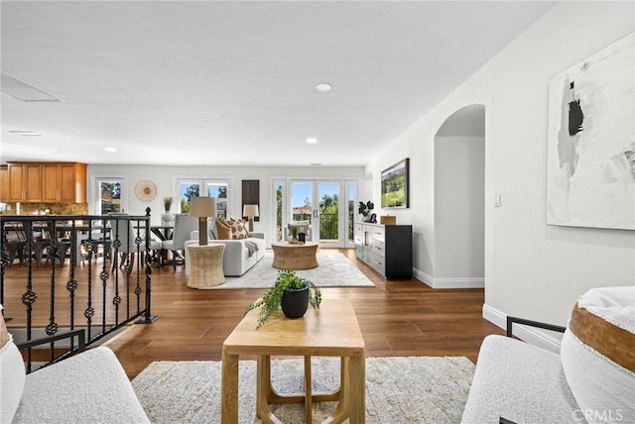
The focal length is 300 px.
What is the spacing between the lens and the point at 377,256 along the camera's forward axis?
4.86 meters

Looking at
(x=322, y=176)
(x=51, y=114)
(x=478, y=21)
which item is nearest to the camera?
(x=478, y=21)

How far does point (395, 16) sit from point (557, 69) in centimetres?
111

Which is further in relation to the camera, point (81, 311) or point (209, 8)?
point (81, 311)

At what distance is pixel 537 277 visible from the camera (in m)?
2.13

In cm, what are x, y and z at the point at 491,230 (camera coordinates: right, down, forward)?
(156, 16, 269)

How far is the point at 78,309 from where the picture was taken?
3.06m

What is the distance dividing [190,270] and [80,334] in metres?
2.97

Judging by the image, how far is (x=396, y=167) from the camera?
208 inches

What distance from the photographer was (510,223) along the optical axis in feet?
7.94

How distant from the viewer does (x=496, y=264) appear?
2615 millimetres

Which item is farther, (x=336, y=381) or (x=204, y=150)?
(x=204, y=150)

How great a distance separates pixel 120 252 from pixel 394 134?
17.4 ft

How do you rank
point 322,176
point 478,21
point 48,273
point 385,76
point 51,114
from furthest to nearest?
point 322,176 → point 48,273 → point 51,114 → point 385,76 → point 478,21

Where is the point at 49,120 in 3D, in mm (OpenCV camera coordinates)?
(-3843, -1314, 4293)

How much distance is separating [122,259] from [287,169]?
465 cm

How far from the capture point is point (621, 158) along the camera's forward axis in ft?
4.92

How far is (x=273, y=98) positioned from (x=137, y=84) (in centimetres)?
142

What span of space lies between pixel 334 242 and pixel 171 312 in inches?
234

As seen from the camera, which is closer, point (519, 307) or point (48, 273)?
point (519, 307)

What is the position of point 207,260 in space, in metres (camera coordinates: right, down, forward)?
(-1.44, 0.63, 3.95)

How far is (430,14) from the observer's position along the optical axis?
2.03m

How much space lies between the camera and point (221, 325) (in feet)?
8.60
